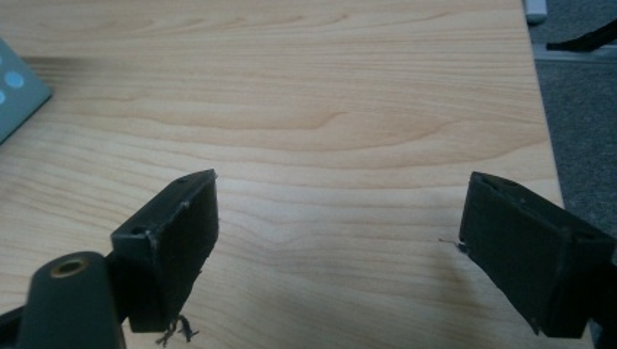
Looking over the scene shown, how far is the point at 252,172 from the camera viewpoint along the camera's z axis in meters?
0.15

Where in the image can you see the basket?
(18, 90)

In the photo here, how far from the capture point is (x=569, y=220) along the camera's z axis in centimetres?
6.6

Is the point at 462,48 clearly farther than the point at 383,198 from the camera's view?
Yes

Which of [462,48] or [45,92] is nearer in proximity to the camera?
[462,48]

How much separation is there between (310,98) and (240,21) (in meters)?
0.11

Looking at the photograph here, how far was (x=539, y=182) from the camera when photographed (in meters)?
0.12

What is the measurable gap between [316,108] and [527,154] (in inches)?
3.85

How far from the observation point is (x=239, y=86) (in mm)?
190

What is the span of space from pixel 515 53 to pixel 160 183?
19.7cm

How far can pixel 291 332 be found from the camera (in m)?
0.10

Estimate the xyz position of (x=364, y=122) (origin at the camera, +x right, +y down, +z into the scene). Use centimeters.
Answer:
(2.8, -2.6, 15.5)

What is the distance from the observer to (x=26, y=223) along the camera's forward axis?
152 mm

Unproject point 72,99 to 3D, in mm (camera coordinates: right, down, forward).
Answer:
(-160, -51, 213)

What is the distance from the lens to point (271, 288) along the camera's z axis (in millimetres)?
114

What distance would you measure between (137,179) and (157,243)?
110 millimetres

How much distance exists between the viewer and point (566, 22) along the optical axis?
1.11 m
